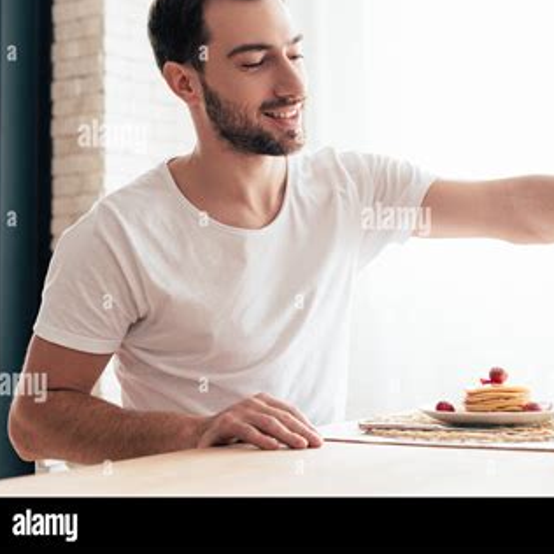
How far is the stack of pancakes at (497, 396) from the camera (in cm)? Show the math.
Opposite edges: (462, 399), (530, 397)
True size ≈ 10.8 cm
Size in the image = √((530 - 462)² + (399 - 397)²) = 68 px
Focal length ≈ 1050 px
Distance = focal length × true size / size in the image = 1050 × 10.8 / 68 = 166.8 cm
